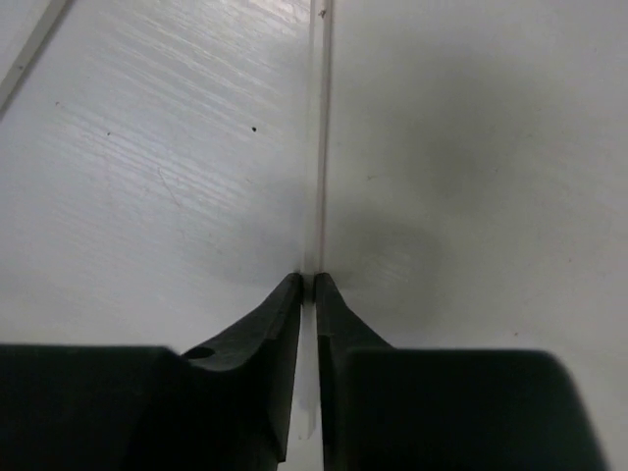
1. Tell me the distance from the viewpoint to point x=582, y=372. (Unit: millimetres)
Around 167 millimetres
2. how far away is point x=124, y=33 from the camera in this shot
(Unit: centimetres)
Around 11.4 centimetres
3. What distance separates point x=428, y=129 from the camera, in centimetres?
Around 12.4 centimetres
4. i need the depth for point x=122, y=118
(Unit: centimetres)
Around 12.4 centimetres
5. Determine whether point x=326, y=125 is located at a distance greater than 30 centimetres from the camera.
No
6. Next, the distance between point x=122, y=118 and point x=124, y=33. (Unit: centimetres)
Around 2.5 centimetres
